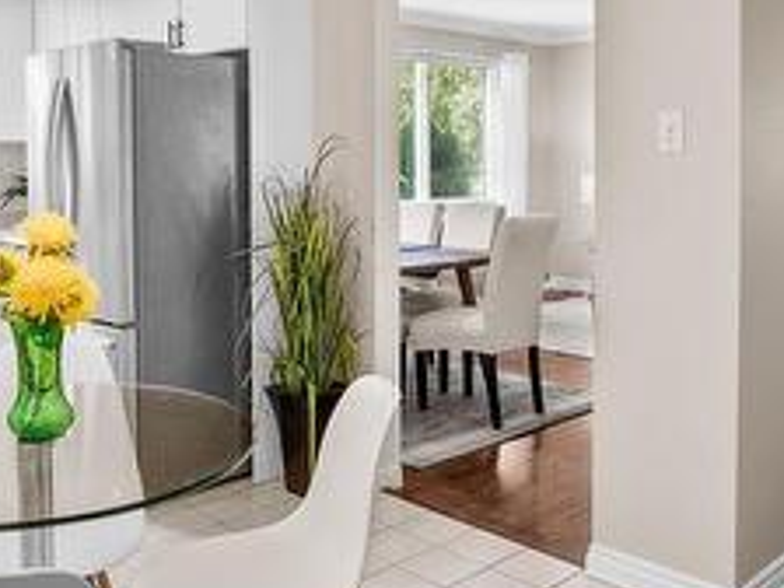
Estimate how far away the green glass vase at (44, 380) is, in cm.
188.9
